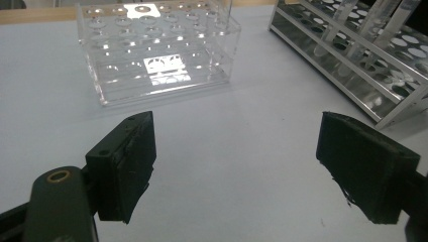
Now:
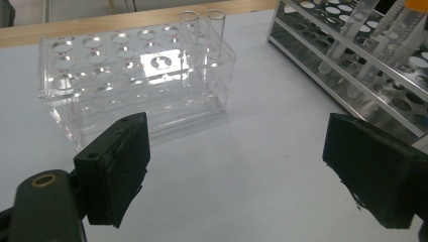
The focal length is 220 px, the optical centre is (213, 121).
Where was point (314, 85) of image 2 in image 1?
[309, 67]
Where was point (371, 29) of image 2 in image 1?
[361, 16]
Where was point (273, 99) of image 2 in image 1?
[271, 76]
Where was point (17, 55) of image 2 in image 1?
[46, 29]
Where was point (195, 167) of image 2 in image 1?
[201, 123]
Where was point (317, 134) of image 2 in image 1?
[309, 105]
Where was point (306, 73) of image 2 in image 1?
[303, 57]
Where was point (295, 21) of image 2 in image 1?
[294, 11]
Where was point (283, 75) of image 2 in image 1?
[281, 57]
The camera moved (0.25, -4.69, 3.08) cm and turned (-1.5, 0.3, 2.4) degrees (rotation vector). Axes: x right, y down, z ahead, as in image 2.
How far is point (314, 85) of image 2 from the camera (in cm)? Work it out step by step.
Match in image 1: (309, 67)
Lens distortion: small
Corrected for the turn = (309, 67) rotated by (1.5, -0.3, -2.4) degrees = (306, 57)
Shift in y = 57 - 85 = -28 px
Pixels from centre = 57 - 121 = -64 px
Depth = (focal length · move down - pixels from centre · move ahead) / shift = (220 · (-4.69) - (-64) · 3.08) / (-28) = (-1031.8 - (-197.12)) / (-28) = -834.68 / (-28) = 29.8 cm
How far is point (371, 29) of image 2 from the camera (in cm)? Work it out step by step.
Match in image 1: (361, 16)
Lens distortion: small
Corrected for the turn = (361, 16) rotated by (1.5, -0.3, -2.4) degrees = (357, 3)
Shift in y = 3 - 29 = -26 px
Pixels from centre = 3 - 121 = -118 px
Depth = (focal length · move down - pixels from centre · move ahead) / shift = (220 · (-4.69) - (-118) · 3.08) / (-26) = (-1031.8 - (-363.44)) / (-26) = -668.36 / (-26) = 25.7 cm
